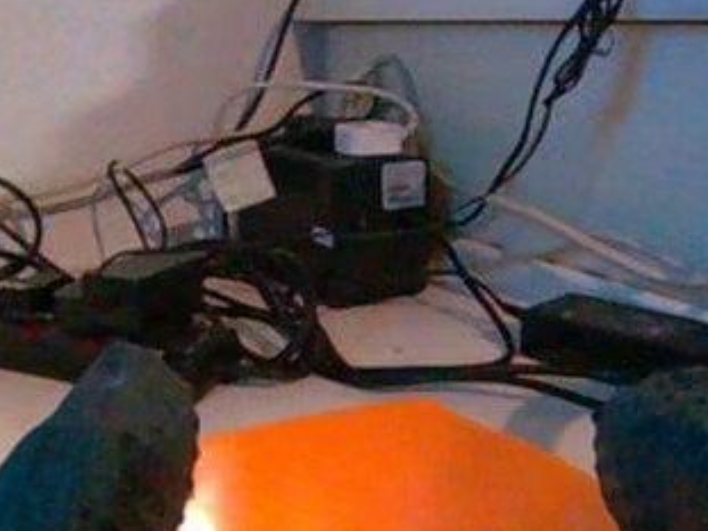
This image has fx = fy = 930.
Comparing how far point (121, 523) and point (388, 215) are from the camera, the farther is point (388, 215).
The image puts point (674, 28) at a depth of 20.4 in.
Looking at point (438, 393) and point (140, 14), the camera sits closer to point (438, 393).
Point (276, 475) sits 13.2 in from the camera.
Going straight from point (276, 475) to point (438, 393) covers 8.1 in.
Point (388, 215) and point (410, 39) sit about 6.5 in from each other.
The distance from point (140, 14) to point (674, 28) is 17.5 in.
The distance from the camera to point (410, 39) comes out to 29.3 in.
